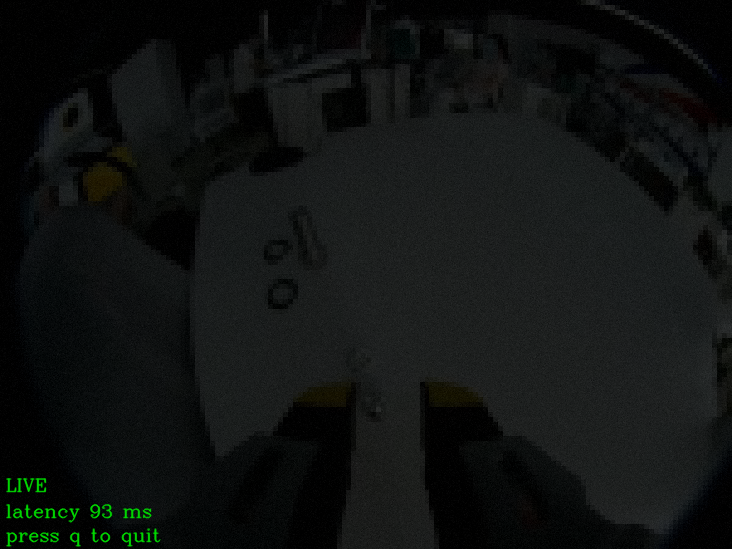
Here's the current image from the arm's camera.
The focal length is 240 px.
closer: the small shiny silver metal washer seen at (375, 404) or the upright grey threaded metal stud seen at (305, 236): the small shiny silver metal washer
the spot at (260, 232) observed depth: 0.291 meters
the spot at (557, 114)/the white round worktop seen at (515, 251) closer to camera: the white round worktop seen at (515, 251)
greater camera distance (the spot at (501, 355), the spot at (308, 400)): the spot at (501, 355)
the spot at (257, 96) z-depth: 2.355 meters
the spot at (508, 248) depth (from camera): 0.259 meters
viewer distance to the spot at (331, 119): 1.990 meters
